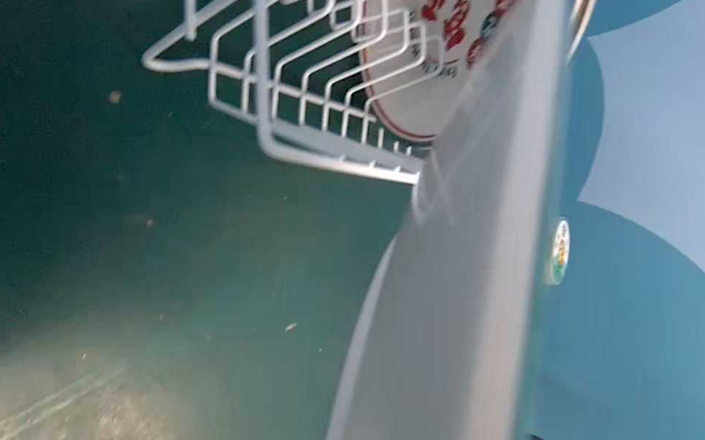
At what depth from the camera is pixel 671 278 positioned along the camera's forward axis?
0.706 m

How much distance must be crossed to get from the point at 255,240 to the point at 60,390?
15.0 centimetres

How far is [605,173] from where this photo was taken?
754 mm

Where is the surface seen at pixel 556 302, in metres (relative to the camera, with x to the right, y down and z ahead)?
(0.320, 0.130, 0.786)

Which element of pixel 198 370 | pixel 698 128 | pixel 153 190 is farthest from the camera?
pixel 698 128

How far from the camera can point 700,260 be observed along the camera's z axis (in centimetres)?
68.8

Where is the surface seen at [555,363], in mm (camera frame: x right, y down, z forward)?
(324, 222, 783)

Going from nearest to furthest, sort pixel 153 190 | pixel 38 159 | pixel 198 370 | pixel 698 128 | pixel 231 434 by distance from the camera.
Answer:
pixel 38 159 → pixel 153 190 → pixel 198 370 → pixel 231 434 → pixel 698 128

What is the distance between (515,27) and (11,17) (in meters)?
0.224

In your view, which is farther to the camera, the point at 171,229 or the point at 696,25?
the point at 696,25

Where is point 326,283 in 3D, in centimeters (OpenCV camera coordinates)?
(-2.3, 5.2, 40.2)

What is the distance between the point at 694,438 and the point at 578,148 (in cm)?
41.7

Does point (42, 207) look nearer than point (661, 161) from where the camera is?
Yes

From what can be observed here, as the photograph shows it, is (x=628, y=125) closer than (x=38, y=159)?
No

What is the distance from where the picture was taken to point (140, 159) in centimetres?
26.5

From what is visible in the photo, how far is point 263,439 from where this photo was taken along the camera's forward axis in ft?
1.123

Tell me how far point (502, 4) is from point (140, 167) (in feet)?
0.776

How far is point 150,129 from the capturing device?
0.271 meters

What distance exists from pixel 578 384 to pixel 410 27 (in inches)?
24.09

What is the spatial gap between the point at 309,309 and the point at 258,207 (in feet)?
0.308

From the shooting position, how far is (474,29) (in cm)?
34.6

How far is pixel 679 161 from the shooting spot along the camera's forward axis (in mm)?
706

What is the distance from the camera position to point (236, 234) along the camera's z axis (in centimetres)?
32.1
